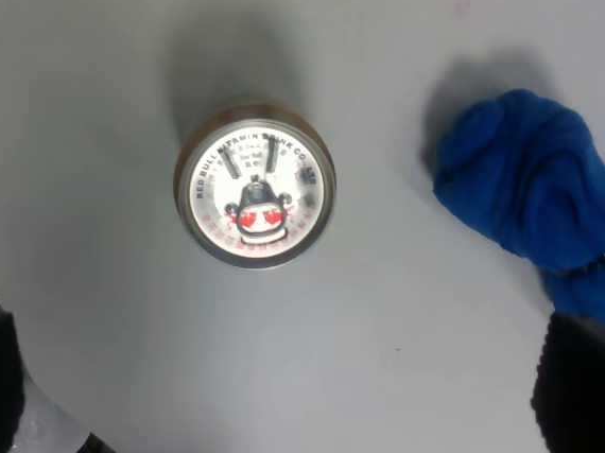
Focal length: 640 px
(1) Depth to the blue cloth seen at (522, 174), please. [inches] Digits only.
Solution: 11.2
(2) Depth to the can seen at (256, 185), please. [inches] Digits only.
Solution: 9.5
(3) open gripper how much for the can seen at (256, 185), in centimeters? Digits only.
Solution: 6.1
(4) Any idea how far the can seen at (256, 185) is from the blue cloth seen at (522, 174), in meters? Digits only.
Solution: 0.123
